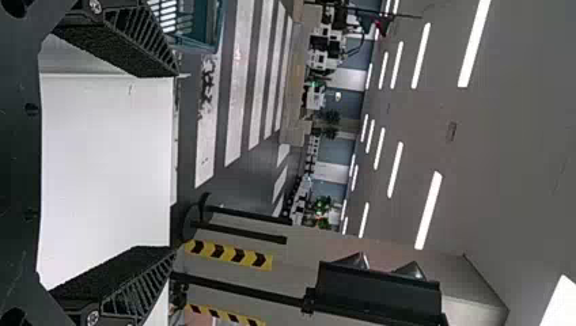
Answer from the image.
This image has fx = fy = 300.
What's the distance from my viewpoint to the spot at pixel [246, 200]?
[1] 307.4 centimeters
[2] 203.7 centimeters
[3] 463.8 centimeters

[3] 463.8 centimeters

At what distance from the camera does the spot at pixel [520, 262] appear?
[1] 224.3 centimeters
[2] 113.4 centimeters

[1] 224.3 centimeters

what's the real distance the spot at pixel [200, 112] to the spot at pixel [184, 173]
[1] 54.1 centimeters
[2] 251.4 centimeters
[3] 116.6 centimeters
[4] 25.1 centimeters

[1] 54.1 centimeters

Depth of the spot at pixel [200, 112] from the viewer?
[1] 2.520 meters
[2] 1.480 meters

[1] 2.520 meters

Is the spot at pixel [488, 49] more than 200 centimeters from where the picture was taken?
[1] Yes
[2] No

[1] Yes

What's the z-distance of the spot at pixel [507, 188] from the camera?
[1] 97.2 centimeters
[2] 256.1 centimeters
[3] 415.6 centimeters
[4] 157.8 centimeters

[2] 256.1 centimeters

